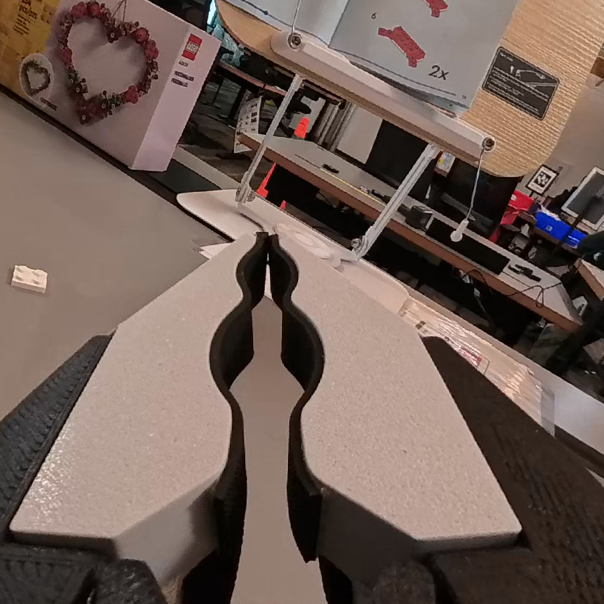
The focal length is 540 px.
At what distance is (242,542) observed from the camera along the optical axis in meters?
0.199

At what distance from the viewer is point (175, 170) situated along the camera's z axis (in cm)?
56.9

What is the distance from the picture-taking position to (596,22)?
498mm

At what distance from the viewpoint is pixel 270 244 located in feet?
0.437

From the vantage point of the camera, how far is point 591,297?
1838mm

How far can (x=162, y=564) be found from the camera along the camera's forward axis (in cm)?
6.9

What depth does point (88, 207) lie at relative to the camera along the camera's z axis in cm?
38.3

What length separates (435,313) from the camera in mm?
570

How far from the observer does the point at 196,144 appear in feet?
12.884
